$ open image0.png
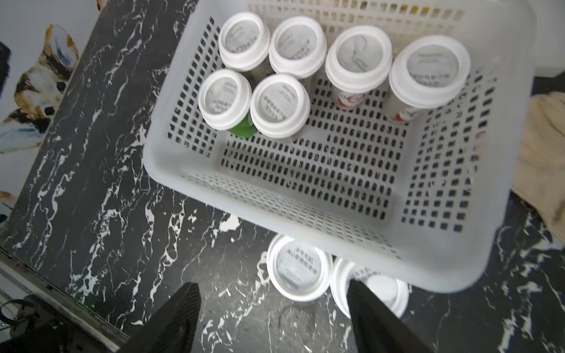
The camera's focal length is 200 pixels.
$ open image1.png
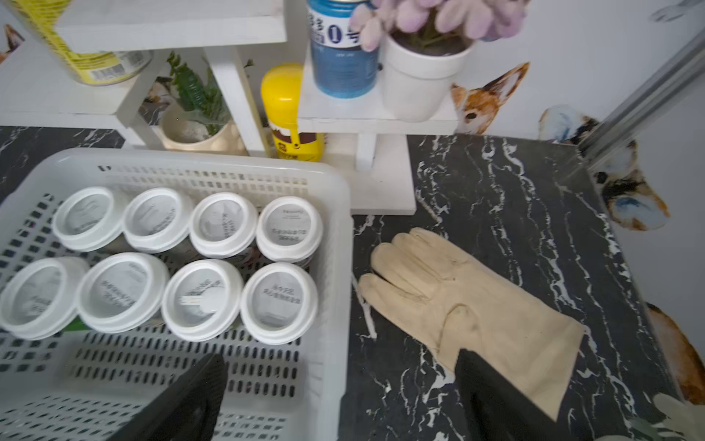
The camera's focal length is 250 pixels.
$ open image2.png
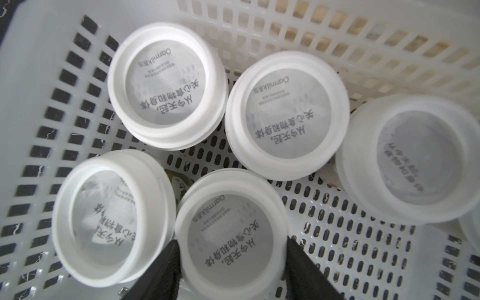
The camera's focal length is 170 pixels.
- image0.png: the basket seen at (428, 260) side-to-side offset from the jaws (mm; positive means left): -136
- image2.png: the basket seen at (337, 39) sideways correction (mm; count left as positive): -63
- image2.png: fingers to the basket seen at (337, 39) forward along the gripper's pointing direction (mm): 58
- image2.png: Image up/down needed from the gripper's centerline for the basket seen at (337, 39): up
